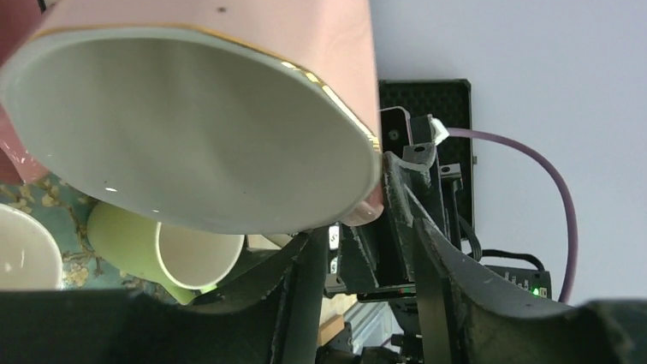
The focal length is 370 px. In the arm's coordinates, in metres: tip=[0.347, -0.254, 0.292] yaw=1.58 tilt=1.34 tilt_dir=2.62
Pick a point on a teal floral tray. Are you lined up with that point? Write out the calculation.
Teal floral tray: pixel (59, 205)
Going straight down, the gripper lands at: (359, 227)
Error right in the picture ≈ 0.017 m, after correcting for the viewing angle (in raw pixels, the point is left of the landing spot)
Error up in the picture ≈ 0.016 m
Picture right, in the arm's axes = (cos(yaw), sin(yaw)) = (cos(1.58), sin(1.58)) = (-0.009, 1.000)
Picture up, in the arm's axes = (-sin(yaw), cos(yaw)) = (-1.000, -0.009)
Move = error right × picture right + error up × picture up = 0.017 × (-0.009, 1.000) + 0.016 × (-1.000, -0.009) = (-0.016, 0.017) m
New position = tip + move = (0.347, -0.254) + (-0.016, 0.017) = (0.331, -0.237) m
Distance to move = √((-0.016)² + 0.017²) = 0.023 m
Lined up (within 0.02 m)? 0.023 ≥ 0.02, so no
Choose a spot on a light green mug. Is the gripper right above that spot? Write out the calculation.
Light green mug: pixel (180, 257)
Going straight down, the gripper lands at: (359, 227)
Error right in the picture ≈ 0.075 m, after correcting for the viewing angle (in raw pixels, the point is left of the landing spot)
Error up in the picture ≈ -0.024 m
Picture right, in the arm's axes = (cos(yaw), sin(yaw)) = (cos(1.58), sin(1.58)) = (-0.009, 1.000)
Picture up, in the arm's axes = (-sin(yaw), cos(yaw)) = (-1.000, -0.009)
Move = error right × picture right + error up × picture up = 0.075 × (-0.009, 1.000) + (-0.024) × (-1.000, -0.009) = (0.023, 0.075) m
New position = tip + move = (0.347, -0.254) + (0.023, 0.075) = (0.370, -0.179) m
Distance to move = √(0.023² + 0.075²) = 0.078 m
Lined up (within 0.02 m)? 0.078 ≥ 0.02, so no
